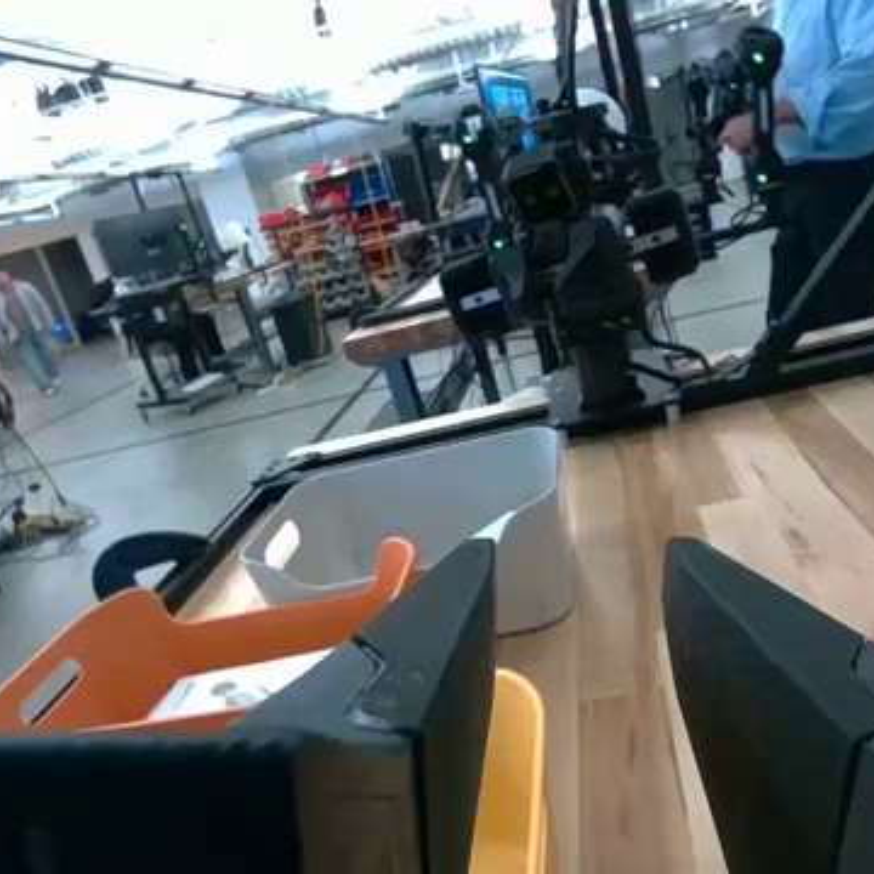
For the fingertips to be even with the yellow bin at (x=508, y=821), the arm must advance 0.142 m.
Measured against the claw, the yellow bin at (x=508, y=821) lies left.
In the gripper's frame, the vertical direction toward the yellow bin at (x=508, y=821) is down.
